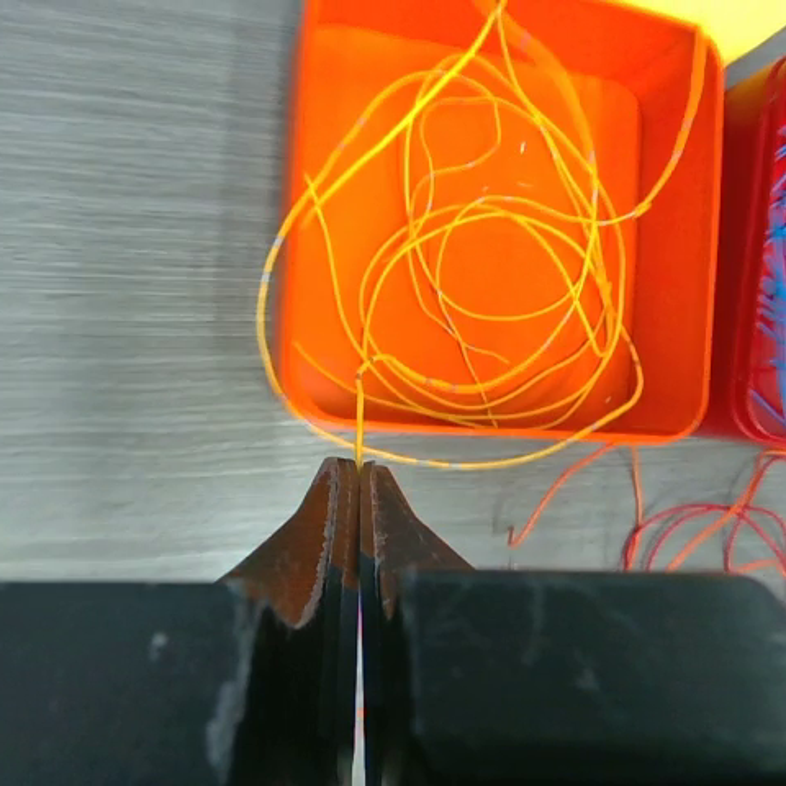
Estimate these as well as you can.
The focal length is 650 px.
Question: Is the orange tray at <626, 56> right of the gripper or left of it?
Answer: Right.

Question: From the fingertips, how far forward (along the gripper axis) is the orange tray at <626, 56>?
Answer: 23.5 cm.

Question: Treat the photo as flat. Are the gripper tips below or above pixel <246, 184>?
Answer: Below.

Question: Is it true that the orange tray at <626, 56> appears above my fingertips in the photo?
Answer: Yes.

